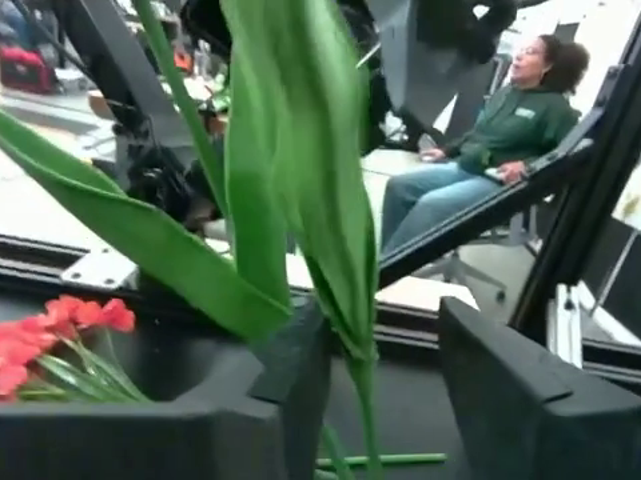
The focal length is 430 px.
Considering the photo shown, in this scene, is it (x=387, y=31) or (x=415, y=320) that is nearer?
(x=387, y=31)

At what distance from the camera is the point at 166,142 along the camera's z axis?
1.212 ft

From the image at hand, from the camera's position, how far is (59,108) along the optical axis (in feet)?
13.648

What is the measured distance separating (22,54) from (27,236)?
5121 mm

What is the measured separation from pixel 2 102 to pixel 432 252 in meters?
4.798

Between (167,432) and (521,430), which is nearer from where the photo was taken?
(167,432)

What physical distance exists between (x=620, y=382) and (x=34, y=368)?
521mm

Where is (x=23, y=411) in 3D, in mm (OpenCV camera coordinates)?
(-24, 14, 37)

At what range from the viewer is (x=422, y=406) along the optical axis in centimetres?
36.9

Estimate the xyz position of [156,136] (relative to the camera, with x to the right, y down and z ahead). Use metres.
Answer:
(-0.135, -0.086, 0.369)

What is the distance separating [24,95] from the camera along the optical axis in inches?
170.14

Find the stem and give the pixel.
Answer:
(366,400)

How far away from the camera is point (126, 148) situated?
38.3 centimetres

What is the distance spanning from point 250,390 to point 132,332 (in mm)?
362

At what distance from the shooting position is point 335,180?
0.095 metres

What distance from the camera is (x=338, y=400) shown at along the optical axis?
358mm

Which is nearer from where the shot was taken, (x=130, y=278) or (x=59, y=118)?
(x=130, y=278)

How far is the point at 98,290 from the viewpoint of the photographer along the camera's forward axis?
0.405m
